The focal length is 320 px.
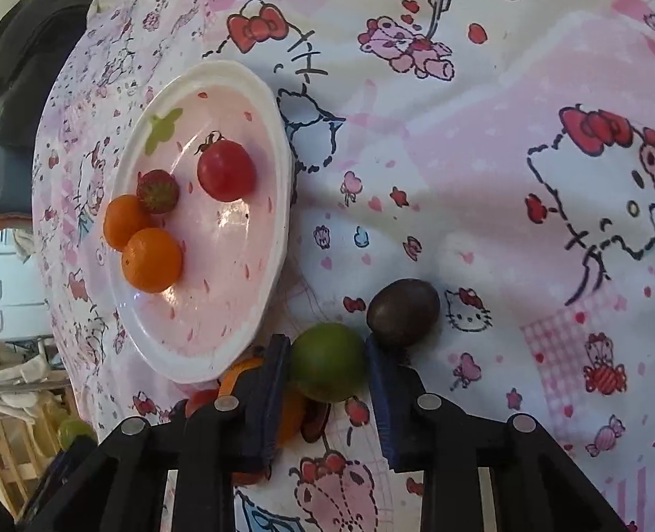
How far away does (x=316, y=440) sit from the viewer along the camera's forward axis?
0.13 metres

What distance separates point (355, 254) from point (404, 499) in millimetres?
102

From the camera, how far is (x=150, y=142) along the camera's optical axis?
20.6 centimetres

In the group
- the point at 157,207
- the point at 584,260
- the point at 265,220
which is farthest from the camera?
the point at 157,207

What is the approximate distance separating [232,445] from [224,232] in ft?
0.44

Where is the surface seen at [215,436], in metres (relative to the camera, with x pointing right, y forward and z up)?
(-0.027, 0.065, -0.041)

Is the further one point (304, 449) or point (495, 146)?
point (304, 449)

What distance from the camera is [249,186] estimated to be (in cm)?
16.0

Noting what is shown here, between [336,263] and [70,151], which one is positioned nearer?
[336,263]

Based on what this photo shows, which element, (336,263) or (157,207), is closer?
(336,263)

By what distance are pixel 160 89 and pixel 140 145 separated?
0.05 meters

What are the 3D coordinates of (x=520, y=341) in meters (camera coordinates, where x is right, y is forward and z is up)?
(0.062, 0.086, -0.024)

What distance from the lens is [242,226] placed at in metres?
0.17

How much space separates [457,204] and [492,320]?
4.0 centimetres

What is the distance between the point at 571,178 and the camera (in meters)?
0.07

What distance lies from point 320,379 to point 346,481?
0.06m

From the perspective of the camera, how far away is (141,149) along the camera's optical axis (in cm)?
20.8

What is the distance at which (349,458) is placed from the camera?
0.391 ft

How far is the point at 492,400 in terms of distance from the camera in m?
0.09

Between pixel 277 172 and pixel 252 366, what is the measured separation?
86mm

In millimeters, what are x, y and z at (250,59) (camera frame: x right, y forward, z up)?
(-44, 150, 117)

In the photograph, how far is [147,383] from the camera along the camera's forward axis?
0.704 feet

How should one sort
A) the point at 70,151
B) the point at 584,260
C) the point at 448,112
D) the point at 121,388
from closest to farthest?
the point at 584,260 < the point at 448,112 < the point at 121,388 < the point at 70,151
